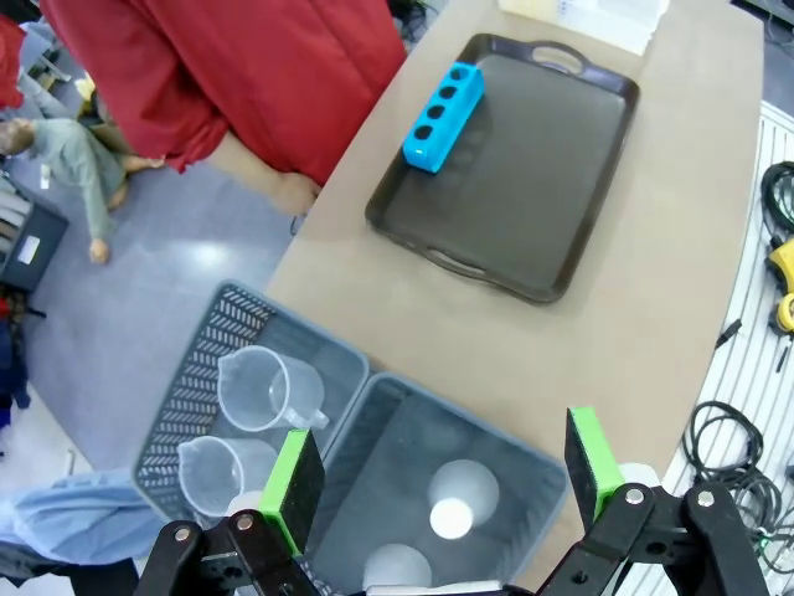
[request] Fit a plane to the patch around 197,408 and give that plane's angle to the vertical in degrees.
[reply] 2 deg
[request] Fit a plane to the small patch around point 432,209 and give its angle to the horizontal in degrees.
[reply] 0 deg
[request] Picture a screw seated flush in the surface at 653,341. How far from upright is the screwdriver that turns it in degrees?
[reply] 0 deg
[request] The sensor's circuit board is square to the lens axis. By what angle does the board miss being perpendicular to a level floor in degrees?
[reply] 70 deg
